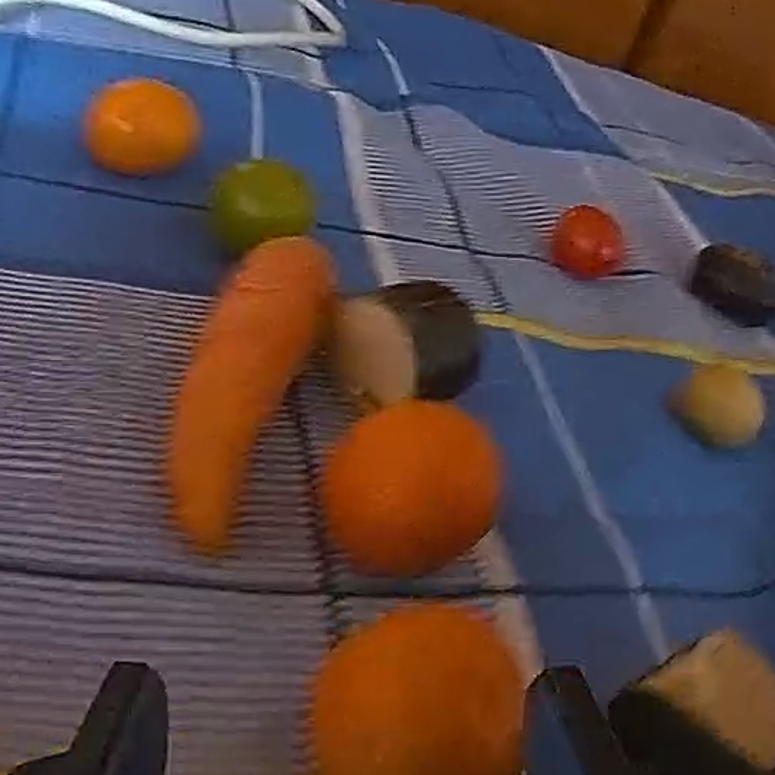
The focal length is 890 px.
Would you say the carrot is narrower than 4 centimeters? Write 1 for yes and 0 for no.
1
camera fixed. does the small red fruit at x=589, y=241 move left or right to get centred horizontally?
Left.
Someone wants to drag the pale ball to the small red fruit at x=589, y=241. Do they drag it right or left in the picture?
Left.
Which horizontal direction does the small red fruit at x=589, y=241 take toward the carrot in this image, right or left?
Left.
